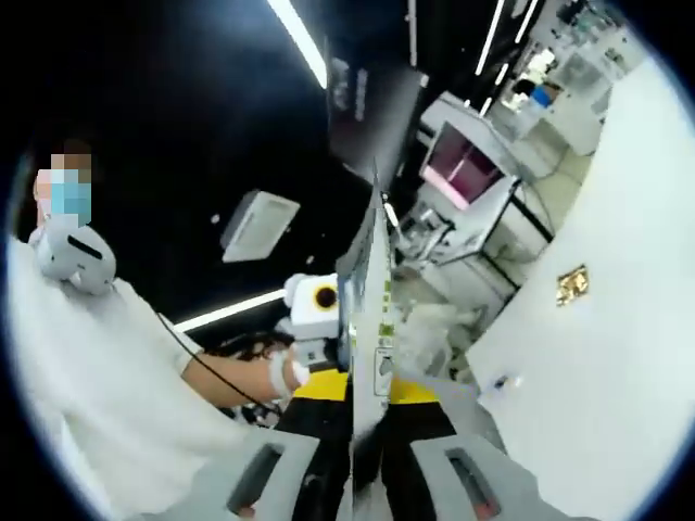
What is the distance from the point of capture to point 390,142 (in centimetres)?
65.0

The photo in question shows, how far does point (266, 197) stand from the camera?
2.181 metres

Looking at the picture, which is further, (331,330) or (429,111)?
(429,111)

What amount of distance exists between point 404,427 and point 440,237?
1353mm

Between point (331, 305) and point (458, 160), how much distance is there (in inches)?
23.73

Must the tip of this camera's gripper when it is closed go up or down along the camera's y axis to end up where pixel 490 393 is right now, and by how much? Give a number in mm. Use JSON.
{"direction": "down", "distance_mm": 121}

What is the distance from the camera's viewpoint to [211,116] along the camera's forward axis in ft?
4.136

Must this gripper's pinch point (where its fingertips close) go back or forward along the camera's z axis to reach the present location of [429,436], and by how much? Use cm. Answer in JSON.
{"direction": "back", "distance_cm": 7.1}

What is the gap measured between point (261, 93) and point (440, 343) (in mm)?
2473

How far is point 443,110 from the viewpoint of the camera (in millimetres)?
3160

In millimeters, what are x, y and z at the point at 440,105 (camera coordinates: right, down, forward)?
(1409, -2972, 3164)

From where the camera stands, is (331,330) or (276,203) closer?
(331,330)

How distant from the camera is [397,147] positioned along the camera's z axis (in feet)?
2.110

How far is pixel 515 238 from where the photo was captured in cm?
170.4

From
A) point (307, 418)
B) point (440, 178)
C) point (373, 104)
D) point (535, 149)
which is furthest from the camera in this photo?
point (535, 149)

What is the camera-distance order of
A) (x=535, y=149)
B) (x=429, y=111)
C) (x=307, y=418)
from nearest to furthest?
(x=307, y=418) < (x=535, y=149) < (x=429, y=111)

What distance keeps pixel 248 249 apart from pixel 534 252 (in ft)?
9.990

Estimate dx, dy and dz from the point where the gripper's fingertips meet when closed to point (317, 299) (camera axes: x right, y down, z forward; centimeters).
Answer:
(-5.5, -2.8, 9.8)

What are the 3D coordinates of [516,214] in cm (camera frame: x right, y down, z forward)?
(134.2, -49.5, 162.9)

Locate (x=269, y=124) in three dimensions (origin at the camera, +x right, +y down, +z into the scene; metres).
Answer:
(-0.898, -1.440, 1.782)

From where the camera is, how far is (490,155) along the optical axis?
0.474m

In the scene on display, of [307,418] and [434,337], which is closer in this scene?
[307,418]

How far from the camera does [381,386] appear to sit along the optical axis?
0.075 m

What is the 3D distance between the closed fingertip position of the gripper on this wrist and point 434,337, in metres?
1.388

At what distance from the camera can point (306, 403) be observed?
0.073 metres

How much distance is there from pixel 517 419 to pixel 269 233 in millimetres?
2898
